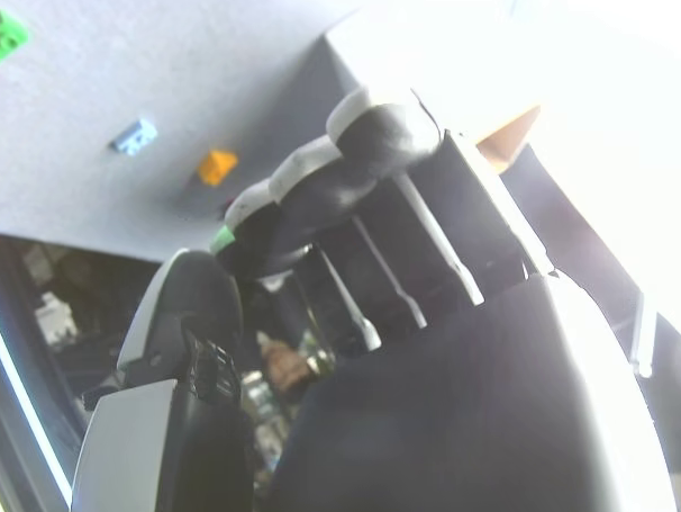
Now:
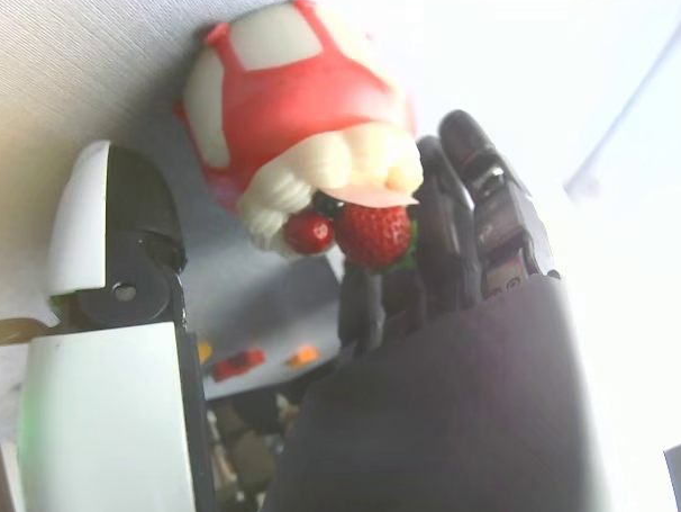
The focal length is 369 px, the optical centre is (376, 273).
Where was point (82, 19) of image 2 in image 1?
out of view
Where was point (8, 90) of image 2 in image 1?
out of view
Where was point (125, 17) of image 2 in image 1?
out of view
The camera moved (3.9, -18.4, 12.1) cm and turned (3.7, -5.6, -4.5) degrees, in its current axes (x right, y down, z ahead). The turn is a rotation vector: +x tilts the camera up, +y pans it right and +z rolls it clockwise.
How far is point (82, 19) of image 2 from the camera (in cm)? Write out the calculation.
Match in image 1: out of view, so can't triangulate
Depth by eye ≈ 8.3 cm
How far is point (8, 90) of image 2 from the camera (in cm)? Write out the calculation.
Match in image 1: out of view, so can't triangulate
Depth by eye ≈ 8.8 cm
